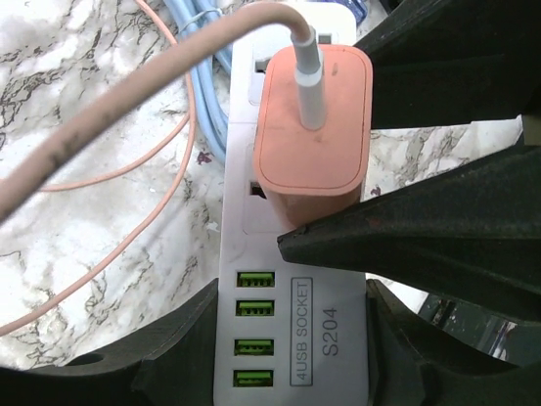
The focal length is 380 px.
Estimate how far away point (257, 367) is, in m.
0.119
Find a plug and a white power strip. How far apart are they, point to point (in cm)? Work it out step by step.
Plug: pixel (311, 144), depth ≈ 9.1 cm
White power strip: pixel (292, 341), depth ≈ 12.1 cm
Difference across the image ≈ 5.5 cm
Depth difference = 12.1 - 9.1 = 3.0 cm
Straight-line distance = √(difference across the image² + depth difference²) = √(5.5² + 3.0²) = 6.3 cm
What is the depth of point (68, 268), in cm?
22.3
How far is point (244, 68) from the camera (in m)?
0.145
